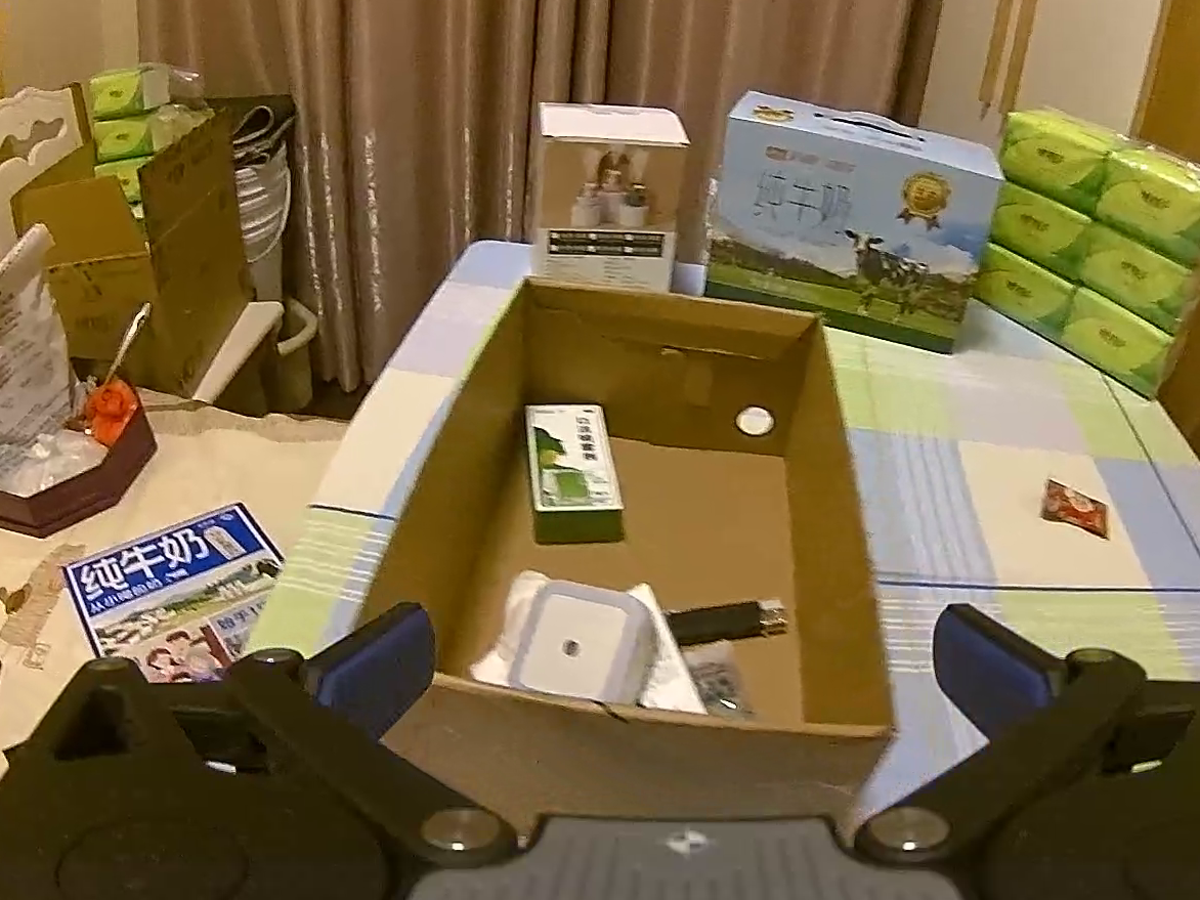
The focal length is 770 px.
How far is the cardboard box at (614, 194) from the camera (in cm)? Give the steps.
Real span ≈ 13.4 cm
Edge pixels: (534, 187), (679, 201)
Span in the image = √((679 - 534)² + (201 - 187)²) = 146 px
Distance = focal length × real span / span in the image = 770 × 13.4 / 146 = 70.7 cm
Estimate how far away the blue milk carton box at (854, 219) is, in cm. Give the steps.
Real span ≈ 27.0 cm
Edge pixels: (717, 185), (982, 252)
Span in the image = √((982 - 717)² + (252 - 185)²) = 273 px
Distance = focal length × real span / span in the image = 770 × 27.0 / 273 = 76.2 cm
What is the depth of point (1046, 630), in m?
0.480
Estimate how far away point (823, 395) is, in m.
0.482
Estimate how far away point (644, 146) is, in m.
0.652
